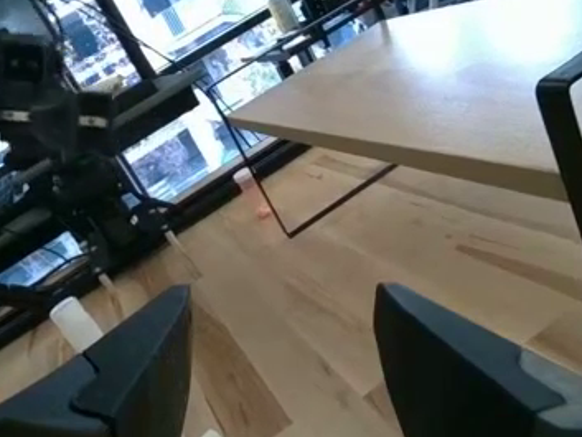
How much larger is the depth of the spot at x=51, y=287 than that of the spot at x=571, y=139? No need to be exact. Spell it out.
twenty-two inches
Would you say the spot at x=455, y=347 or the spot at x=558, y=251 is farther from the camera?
the spot at x=558, y=251
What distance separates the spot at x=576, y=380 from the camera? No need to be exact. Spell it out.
three inches
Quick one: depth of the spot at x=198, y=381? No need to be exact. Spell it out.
seventeen inches
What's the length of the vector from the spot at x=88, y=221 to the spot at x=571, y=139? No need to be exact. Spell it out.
twenty-six inches
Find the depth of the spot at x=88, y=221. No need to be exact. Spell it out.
twenty-eight inches
